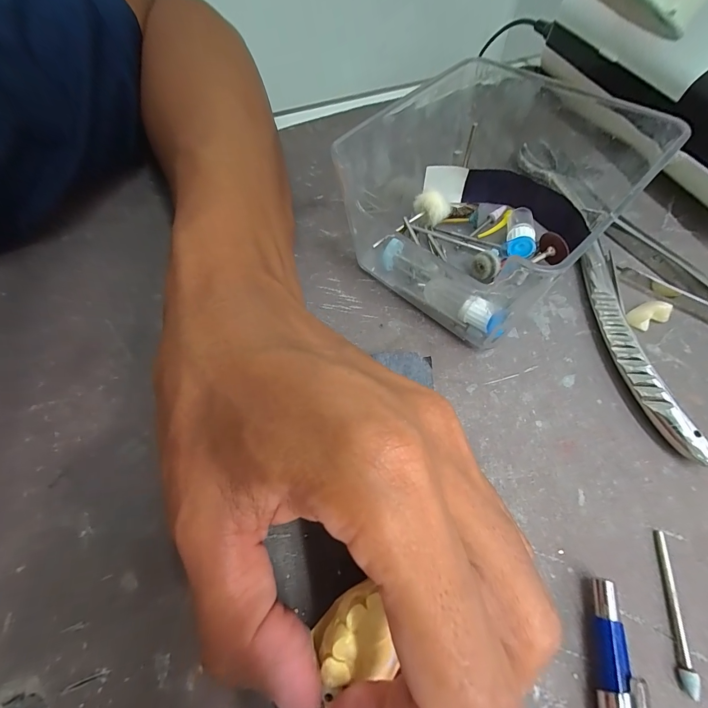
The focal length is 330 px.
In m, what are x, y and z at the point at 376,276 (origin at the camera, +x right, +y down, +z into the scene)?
(0.011, -0.040, 0.170)

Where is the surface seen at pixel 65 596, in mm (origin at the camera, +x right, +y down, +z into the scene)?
(-102, 86, 116)

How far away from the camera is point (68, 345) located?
0.167 meters

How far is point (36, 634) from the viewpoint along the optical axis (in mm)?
112

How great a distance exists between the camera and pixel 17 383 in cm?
16.0

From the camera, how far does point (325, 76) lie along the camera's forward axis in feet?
0.746

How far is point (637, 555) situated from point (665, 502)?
23 millimetres

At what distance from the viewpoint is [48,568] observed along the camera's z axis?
0.398 ft

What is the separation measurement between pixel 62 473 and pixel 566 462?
203 millimetres

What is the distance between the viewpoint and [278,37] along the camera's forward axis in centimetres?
15.7

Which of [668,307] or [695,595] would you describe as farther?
[668,307]

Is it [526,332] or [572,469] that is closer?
[572,469]

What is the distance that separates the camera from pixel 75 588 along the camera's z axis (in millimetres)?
117

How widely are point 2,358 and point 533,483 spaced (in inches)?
9.90

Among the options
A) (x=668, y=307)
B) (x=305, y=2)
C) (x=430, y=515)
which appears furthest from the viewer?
(x=668, y=307)

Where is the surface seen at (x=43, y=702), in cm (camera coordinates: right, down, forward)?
(-9.9, 11.1, 10.4)

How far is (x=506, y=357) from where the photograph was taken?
150mm

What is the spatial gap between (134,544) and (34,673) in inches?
1.67

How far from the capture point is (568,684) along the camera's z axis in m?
0.099

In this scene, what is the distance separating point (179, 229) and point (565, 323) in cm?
16.9

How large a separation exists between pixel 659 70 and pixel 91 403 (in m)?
0.347

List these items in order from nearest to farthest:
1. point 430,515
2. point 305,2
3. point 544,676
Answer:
point 430,515 → point 544,676 → point 305,2
